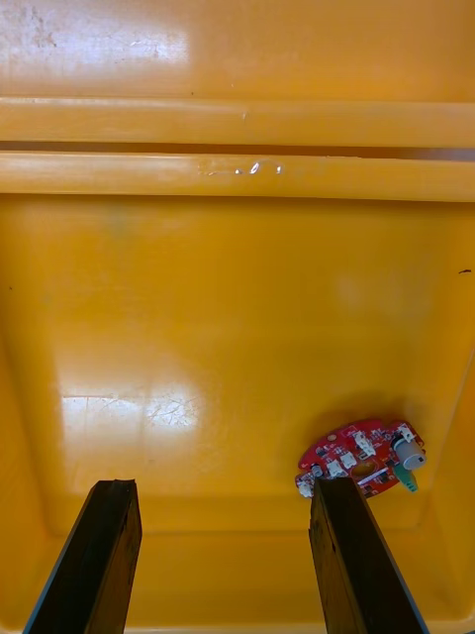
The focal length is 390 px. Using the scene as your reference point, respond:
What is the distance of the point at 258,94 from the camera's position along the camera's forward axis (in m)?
0.192

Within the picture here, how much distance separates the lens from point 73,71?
18.6 centimetres

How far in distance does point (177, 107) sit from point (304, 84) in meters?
0.087

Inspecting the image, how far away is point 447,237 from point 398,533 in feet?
0.802

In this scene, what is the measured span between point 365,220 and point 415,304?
2.52 inches

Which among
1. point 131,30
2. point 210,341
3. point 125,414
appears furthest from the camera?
point 125,414

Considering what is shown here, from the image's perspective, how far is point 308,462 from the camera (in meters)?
0.268

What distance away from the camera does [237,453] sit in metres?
0.280

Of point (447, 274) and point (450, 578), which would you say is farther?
point (450, 578)

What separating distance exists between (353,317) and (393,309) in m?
0.025

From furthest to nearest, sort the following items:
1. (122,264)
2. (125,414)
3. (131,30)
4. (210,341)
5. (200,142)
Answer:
(125,414) → (210,341) → (122,264) → (131,30) → (200,142)

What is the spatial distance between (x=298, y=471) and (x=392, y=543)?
108 mm

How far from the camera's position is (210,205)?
8.33 inches

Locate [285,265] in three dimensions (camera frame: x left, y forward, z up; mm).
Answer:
(-33, 226, 24)

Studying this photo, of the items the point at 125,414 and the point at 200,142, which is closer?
the point at 200,142

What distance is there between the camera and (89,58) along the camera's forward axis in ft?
0.603

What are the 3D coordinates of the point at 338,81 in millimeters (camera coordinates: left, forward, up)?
(-55, 191, 112)

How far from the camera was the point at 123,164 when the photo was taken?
0.143 metres

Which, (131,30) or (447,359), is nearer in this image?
(131,30)

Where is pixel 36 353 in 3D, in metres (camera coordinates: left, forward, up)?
(0.121, 0.244, -0.029)

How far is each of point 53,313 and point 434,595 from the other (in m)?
0.329

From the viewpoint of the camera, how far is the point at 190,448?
0.909ft

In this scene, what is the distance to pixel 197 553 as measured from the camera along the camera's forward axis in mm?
302
